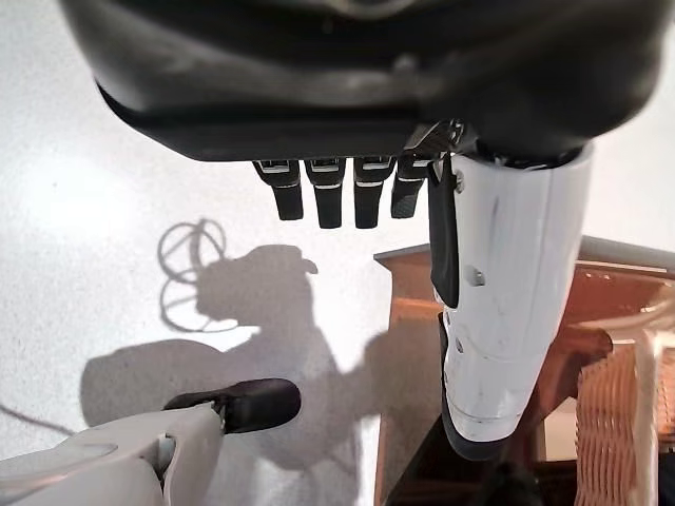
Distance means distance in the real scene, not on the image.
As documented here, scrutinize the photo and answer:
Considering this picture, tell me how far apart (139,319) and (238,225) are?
19.4cm

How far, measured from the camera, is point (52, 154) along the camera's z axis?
52.3 cm

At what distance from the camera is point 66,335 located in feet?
1.523

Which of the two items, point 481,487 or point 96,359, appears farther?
point 96,359

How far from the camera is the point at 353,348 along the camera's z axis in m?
0.549

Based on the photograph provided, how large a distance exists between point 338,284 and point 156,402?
0.305 m

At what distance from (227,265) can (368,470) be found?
0.374 metres

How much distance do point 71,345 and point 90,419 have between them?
0.101 metres

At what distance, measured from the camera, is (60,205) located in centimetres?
50.6

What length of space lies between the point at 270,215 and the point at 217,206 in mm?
83

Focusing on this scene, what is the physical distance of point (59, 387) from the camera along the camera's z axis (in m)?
0.448

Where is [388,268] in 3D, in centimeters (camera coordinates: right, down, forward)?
(7.8, 3.9, 61.0)

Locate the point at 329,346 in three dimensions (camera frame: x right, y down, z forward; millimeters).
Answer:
(-25, 158, 539)

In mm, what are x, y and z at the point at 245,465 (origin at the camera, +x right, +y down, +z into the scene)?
(-136, 299, 467)

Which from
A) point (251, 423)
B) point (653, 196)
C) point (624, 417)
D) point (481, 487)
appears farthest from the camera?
point (653, 196)

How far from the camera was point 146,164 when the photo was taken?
545 millimetres

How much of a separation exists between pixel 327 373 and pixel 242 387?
0.128 meters

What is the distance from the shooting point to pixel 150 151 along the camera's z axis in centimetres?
55.2

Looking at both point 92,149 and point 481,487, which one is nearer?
point 481,487

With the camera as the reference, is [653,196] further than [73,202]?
Yes

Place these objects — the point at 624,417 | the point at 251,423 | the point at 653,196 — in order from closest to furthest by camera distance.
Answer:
the point at 624,417, the point at 251,423, the point at 653,196

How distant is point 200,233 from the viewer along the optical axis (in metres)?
0.533

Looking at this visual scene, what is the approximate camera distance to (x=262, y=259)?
0.545m
